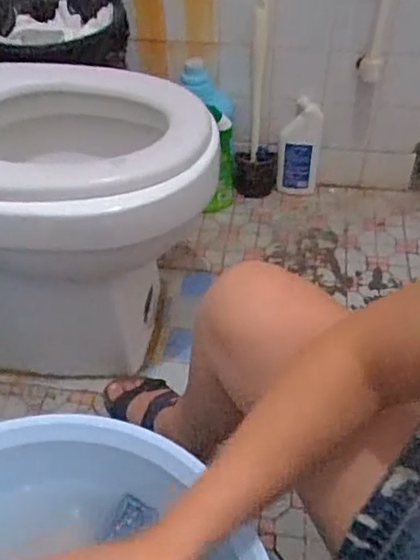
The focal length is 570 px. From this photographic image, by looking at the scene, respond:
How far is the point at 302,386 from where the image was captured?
15.75 inches

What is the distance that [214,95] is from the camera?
46.37 inches

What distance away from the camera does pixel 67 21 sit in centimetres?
105.2

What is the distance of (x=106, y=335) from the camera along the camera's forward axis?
97.0 cm

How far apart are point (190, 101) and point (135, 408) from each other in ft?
1.530

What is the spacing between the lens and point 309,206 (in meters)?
1.290

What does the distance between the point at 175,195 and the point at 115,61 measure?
42.8 cm

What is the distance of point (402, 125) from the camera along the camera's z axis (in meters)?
1.243

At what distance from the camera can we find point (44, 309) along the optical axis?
0.906 metres

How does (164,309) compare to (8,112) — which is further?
(164,309)

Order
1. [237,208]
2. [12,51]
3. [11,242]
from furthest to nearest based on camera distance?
[237,208], [12,51], [11,242]

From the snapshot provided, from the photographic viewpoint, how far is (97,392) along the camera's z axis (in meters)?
0.971

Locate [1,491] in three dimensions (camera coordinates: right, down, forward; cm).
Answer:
(-21.2, 21.4, 57.7)

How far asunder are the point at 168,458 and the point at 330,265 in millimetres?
719

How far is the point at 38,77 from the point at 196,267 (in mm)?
479

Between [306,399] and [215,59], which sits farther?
[215,59]

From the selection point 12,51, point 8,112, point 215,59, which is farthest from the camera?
point 215,59

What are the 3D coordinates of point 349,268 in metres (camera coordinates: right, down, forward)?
(0.284, -0.023, 1.144)

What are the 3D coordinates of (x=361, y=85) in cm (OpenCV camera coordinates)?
(31.7, -40.5, 117.4)

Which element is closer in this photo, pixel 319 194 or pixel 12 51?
pixel 12 51

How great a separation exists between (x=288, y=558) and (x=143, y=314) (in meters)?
0.434

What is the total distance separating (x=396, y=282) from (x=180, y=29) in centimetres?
69.4

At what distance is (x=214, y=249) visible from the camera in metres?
1.197
